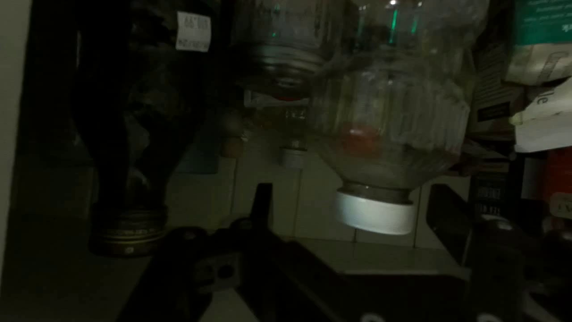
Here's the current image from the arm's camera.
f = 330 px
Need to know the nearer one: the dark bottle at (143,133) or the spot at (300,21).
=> The dark bottle at (143,133)
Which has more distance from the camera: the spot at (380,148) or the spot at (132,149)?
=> The spot at (132,149)
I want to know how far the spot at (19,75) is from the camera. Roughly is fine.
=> 10 centimeters
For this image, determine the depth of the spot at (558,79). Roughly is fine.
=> 21 centimeters
